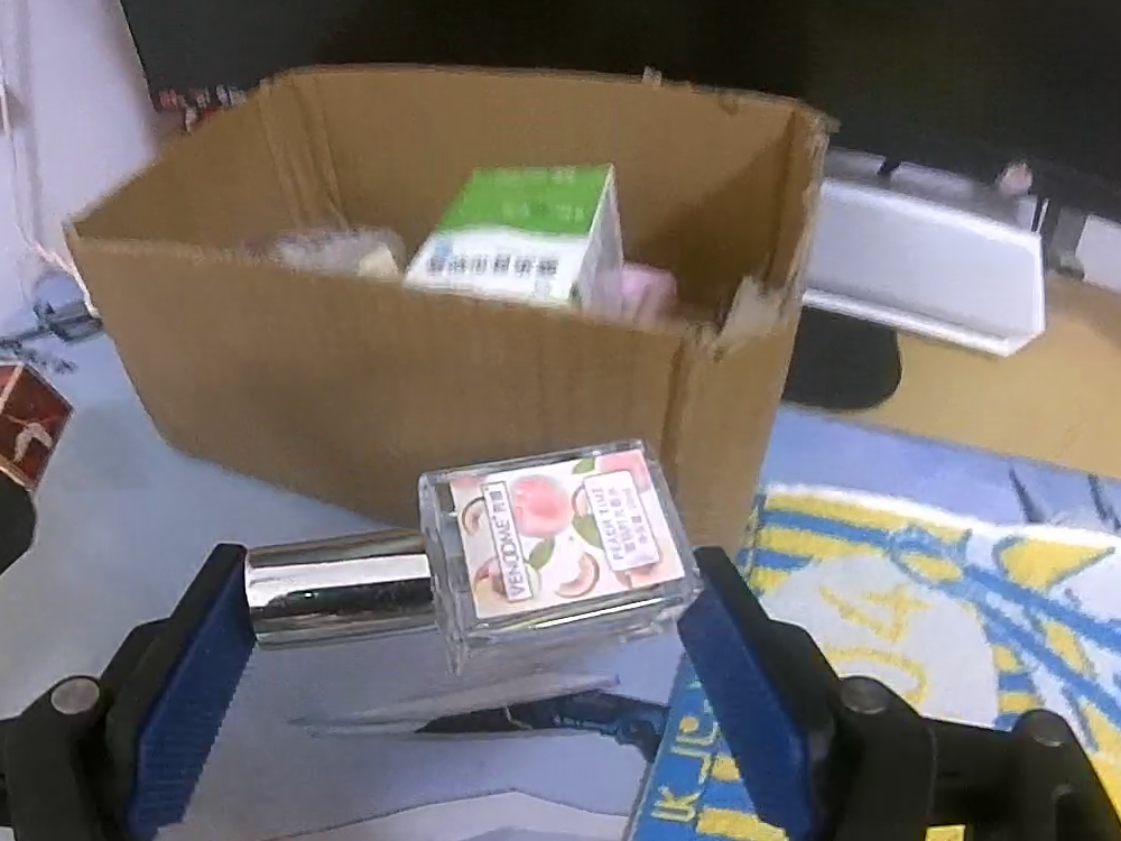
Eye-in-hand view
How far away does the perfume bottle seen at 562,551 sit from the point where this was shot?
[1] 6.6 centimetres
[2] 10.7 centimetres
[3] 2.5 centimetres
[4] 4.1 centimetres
2
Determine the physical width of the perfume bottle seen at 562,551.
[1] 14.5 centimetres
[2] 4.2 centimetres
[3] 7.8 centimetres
2
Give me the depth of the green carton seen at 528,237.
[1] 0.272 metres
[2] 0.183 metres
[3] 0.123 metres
2
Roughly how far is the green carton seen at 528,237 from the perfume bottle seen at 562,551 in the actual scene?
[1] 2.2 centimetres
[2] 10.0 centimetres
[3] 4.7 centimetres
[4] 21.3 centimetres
2
